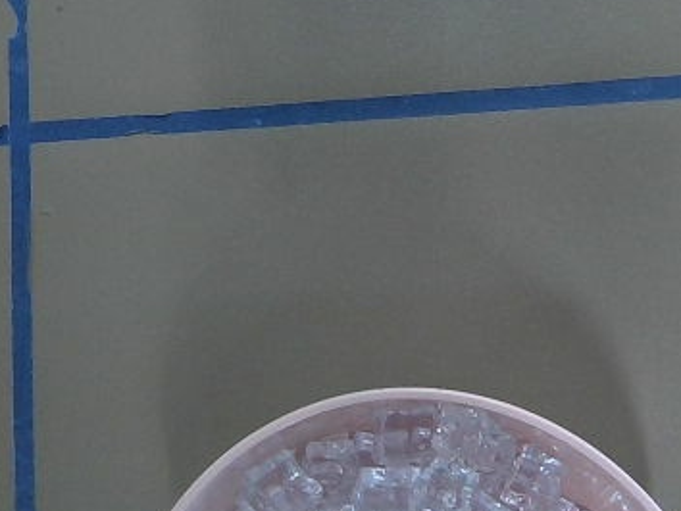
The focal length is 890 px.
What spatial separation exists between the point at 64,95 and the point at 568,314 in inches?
9.92

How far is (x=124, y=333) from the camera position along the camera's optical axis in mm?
416

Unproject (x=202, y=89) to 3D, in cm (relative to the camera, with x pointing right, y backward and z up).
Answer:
(-6.3, -40.9, 7.7)

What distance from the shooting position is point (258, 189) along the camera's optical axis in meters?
0.405

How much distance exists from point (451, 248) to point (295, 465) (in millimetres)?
115

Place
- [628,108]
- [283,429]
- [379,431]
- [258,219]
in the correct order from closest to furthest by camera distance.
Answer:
[283,429] → [379,431] → [628,108] → [258,219]

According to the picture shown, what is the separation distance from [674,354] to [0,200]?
313 millimetres

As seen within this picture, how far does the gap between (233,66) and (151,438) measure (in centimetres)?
17.4

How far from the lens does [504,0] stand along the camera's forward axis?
0.386 metres

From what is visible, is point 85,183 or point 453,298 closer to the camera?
point 453,298

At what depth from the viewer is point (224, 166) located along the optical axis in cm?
40.8

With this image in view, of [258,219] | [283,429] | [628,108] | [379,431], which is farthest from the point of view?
[258,219]

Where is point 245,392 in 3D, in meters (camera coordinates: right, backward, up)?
(-0.042, -0.406, -0.061)

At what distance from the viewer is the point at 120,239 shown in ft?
1.365

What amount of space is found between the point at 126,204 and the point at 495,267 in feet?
0.562

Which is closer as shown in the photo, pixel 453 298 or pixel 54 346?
pixel 453 298

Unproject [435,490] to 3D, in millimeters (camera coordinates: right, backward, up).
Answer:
(36, -339, -88)

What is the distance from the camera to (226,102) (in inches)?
16.04

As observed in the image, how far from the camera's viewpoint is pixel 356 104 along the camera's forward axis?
39.7cm

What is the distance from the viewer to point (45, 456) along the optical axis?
1.385 ft

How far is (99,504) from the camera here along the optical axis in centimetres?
41.8

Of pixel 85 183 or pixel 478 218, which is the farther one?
pixel 85 183

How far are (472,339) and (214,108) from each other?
0.157 m
